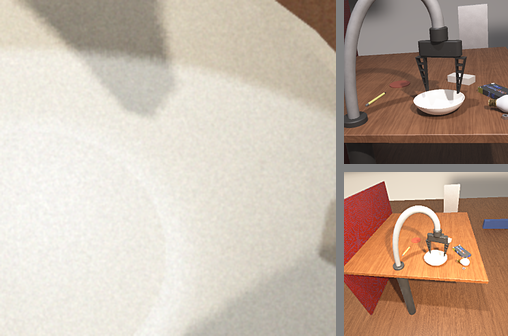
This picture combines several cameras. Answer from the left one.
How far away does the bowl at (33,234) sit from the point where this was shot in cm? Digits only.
19.0
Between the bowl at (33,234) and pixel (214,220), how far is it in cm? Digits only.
5.0
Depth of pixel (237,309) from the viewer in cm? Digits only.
19.9
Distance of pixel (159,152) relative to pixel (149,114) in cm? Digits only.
1.2
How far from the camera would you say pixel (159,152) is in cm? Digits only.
18.7
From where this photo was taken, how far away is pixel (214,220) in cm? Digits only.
19.4
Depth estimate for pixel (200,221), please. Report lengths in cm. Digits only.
19.5
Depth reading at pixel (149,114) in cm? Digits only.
18.1
